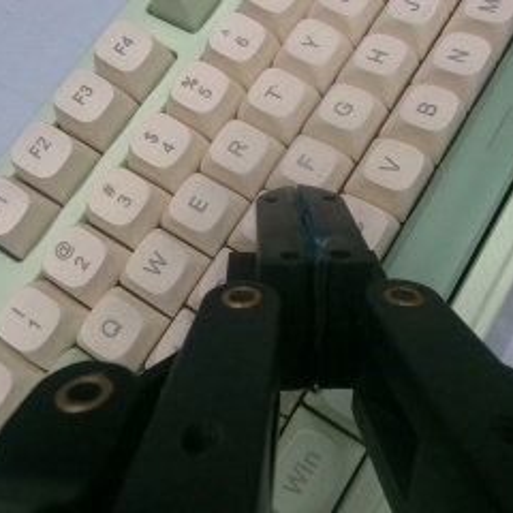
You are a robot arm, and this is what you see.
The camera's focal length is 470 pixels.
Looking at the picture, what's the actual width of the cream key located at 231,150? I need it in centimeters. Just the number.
1.7

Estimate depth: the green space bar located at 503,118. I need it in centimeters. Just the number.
11.7

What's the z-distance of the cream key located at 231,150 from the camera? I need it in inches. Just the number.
4.9

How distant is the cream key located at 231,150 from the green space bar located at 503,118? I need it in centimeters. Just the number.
7.0

